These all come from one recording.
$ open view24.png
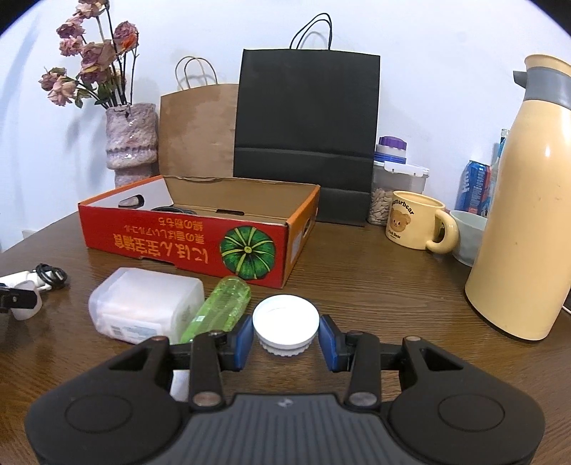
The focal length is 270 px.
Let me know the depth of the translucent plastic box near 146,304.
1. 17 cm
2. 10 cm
1. 17 cm
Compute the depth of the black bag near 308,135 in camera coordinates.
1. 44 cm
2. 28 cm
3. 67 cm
1. 44 cm
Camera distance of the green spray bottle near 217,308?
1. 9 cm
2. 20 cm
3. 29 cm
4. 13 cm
2. 20 cm
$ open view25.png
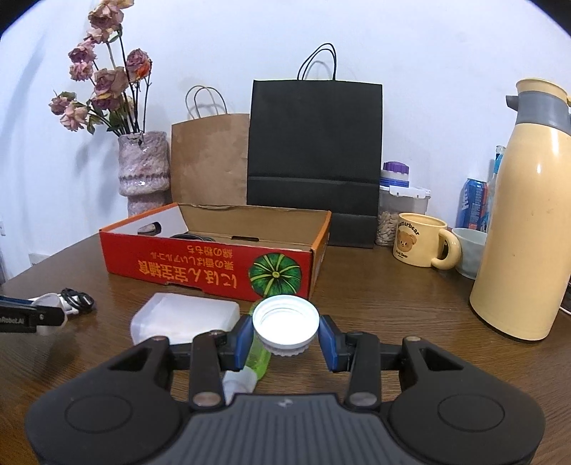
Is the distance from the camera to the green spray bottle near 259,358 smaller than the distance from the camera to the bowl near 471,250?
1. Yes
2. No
1. Yes
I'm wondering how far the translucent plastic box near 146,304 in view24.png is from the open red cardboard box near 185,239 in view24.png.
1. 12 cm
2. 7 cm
1. 12 cm
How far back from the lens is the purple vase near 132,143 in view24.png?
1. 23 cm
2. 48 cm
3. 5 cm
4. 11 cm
2. 48 cm
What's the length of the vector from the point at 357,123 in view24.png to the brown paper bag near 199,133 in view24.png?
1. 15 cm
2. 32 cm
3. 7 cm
2. 32 cm
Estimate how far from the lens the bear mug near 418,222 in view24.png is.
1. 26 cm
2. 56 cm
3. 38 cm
3. 38 cm
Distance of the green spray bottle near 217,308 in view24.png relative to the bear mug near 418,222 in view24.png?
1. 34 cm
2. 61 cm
1. 34 cm
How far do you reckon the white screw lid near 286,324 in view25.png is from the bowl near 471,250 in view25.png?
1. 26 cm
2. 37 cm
2. 37 cm
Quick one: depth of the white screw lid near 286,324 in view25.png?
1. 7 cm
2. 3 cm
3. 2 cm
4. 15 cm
4. 15 cm
